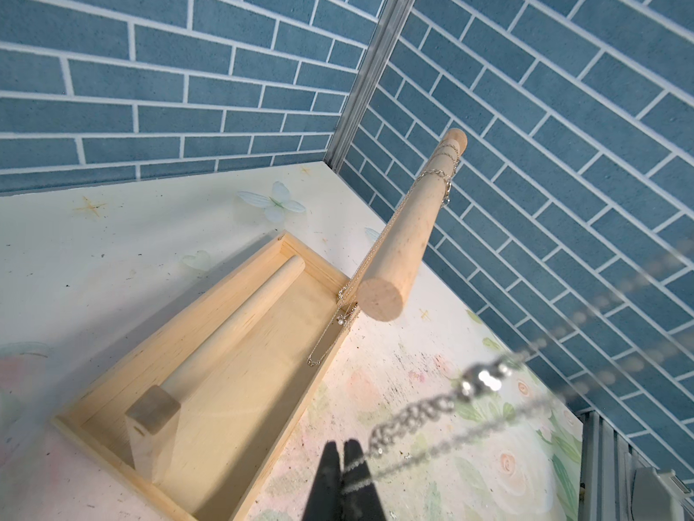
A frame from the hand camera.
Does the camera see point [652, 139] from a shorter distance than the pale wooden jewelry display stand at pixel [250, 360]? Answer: No.
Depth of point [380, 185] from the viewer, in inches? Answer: 27
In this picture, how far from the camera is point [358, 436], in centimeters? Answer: 31
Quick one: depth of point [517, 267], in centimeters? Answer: 55
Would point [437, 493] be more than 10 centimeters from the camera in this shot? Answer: Yes.
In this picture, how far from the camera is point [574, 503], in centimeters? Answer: 39
